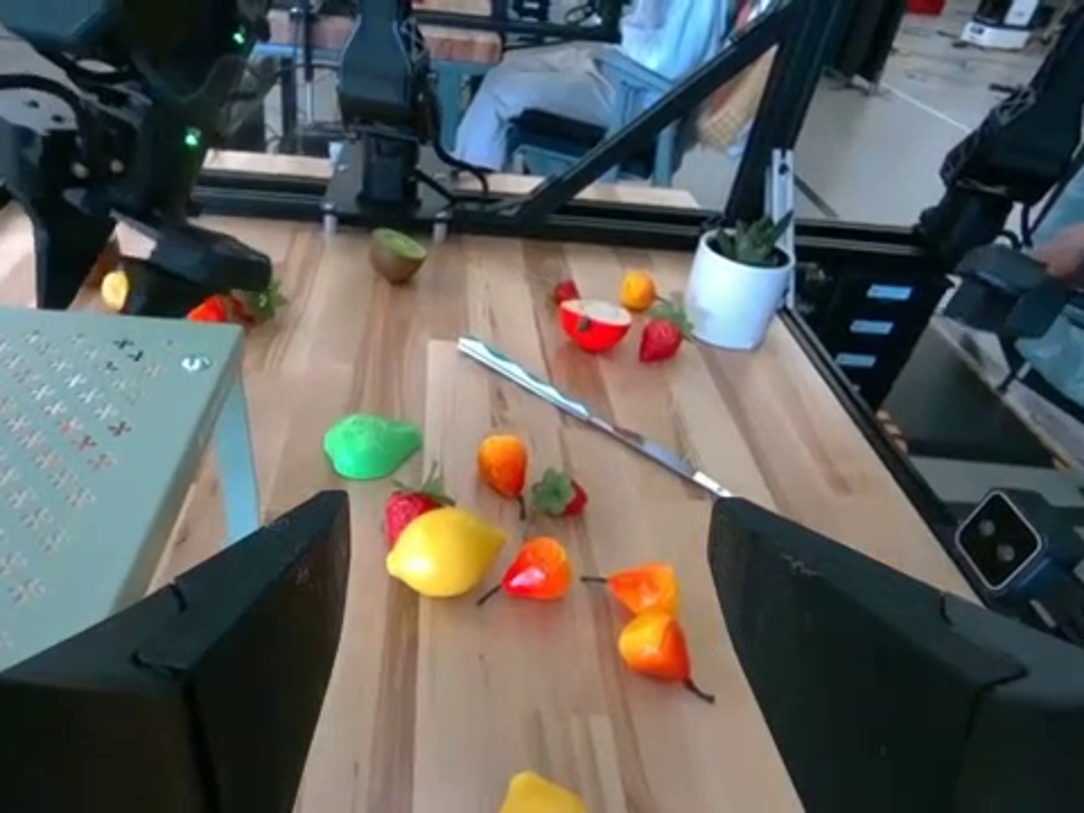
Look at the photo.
For this image, determine the depth of the small white cup. Give it in millimetres. Just the number.
=> 575
Does the yellow lemon located at [450, 543] measure less than 20mm from side to side?
=> no
